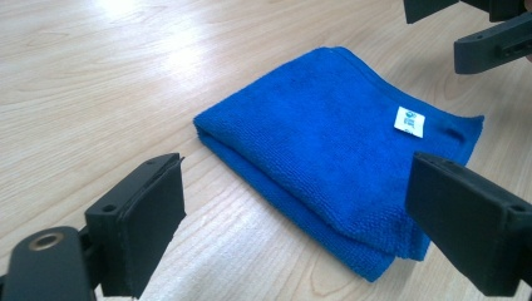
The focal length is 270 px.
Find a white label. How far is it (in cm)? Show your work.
Pixel: (409, 119)
Edges: (397, 117), (421, 126)
Apparent size = sqrt((421 - 397)**2 + (126 - 117)**2) = 26 px
Real size ~ 1.9 cm
Depth = focal length * real size / apparent size = 270 * 1.9 / 26 = 19.7 cm
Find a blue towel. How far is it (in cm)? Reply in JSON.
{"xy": [301, 133], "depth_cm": 17.7}
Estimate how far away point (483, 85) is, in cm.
28.2
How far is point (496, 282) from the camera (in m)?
0.07
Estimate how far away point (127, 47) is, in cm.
23.8
